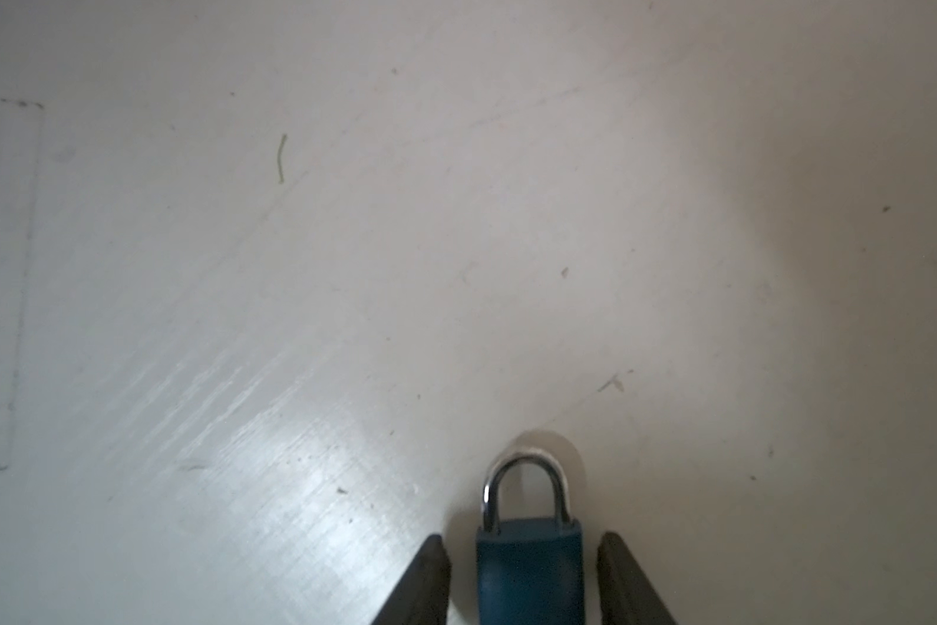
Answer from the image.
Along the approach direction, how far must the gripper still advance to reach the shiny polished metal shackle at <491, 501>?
0.3 in more.

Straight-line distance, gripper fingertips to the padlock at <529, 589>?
approx 0.3 in

